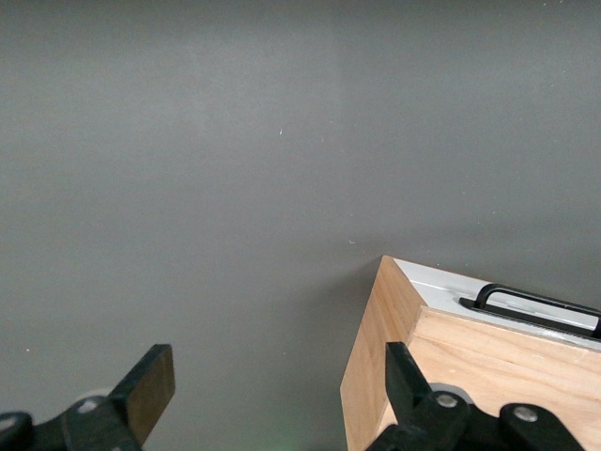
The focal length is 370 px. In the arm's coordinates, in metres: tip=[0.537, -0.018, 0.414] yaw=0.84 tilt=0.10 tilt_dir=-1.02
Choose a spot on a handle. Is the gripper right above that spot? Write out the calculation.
Handle: pixel (535, 301)
Going straight down, the gripper lands at: (304, 219)
Offset right in the image ~ 0.280 m
Offset up in the image ~ -0.077 m
Image right, in the arm's axes = (cos(yaw), sin(yaw)) = (cos(0.84), sin(0.84)) = (0.667, 0.745)
Image up, in the arm's axes = (-sin(yaw), cos(yaw)) = (-0.745, 0.667)
Move = offset right * image right + offset up * image up = 0.280 * (0.667, 0.745) + (-0.077) * (-0.745, 0.667) = (0.244, 0.157) m
Target = tip + move = (0.537, -0.018) + (0.244, 0.157) = (0.781, 0.139) m
Distance to move = sqrt(0.244**2 + 0.157**2) = 0.290 m
Lined up (within 0.02 m)? 0.290 >= 0.02, so no
